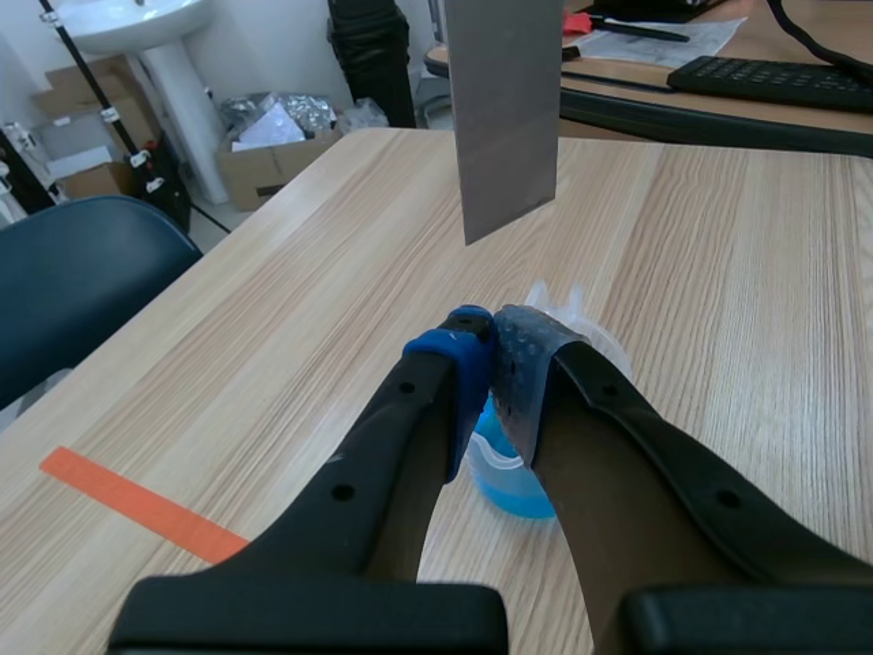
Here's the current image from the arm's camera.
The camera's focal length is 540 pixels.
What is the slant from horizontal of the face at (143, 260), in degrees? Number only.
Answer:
53
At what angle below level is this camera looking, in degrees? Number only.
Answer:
43
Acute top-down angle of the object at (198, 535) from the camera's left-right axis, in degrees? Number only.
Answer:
26
